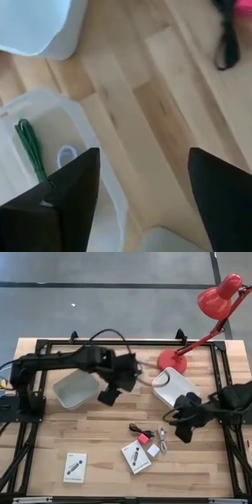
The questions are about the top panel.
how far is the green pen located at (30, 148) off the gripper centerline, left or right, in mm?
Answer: From here, 145 millimetres left.
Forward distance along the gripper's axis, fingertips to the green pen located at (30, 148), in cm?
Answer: Estimated 20.8 centimetres.
